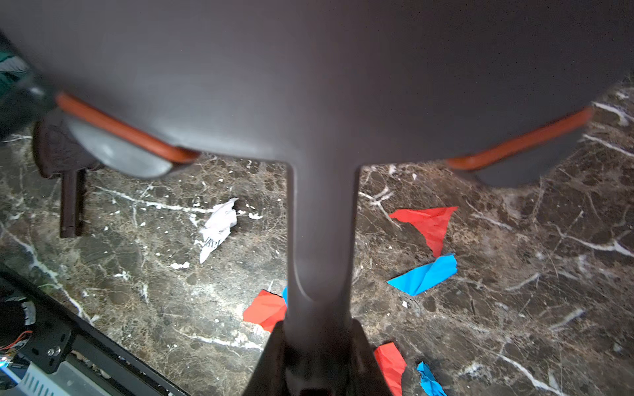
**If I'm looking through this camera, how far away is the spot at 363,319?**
28.9 cm

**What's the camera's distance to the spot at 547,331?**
25.6 cm

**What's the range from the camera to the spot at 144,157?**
5.1 cm

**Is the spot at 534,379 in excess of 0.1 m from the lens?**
Yes

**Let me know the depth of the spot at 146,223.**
35.9 cm

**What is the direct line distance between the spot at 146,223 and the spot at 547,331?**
56.2 cm

